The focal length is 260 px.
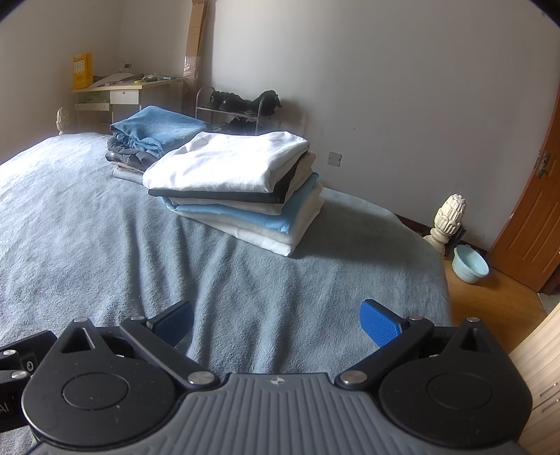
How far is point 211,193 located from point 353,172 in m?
1.346

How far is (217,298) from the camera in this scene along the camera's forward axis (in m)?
0.361

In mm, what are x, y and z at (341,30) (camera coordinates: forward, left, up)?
(1084, -367, 1176)

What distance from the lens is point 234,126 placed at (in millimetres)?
1407

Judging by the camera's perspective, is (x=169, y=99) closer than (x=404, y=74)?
No

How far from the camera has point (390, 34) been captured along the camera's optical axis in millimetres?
1018

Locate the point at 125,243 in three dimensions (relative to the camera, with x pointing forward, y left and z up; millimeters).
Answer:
(411, 273, -9)

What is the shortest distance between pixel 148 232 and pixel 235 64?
139.5 cm

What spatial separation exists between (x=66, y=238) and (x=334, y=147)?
1461 mm

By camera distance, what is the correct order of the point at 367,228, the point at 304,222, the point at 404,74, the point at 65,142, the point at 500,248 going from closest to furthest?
the point at 304,222 < the point at 367,228 < the point at 65,142 < the point at 404,74 < the point at 500,248

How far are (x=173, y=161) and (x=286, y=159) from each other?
0.209 meters

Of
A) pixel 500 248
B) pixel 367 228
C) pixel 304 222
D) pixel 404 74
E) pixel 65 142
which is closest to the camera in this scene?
pixel 304 222

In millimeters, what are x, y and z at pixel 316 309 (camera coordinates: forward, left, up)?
(373, -59, -104)

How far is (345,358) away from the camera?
0.311 metres

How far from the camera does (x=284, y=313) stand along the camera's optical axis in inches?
13.99

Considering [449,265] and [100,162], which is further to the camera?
[449,265]

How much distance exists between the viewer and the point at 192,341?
302 millimetres

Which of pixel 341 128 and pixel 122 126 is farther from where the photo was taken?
pixel 341 128

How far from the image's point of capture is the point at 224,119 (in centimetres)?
145.1

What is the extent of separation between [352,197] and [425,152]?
40.52 inches

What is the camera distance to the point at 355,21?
1.028 meters

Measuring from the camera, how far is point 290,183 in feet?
1.339

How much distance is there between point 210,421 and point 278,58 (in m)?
1.647
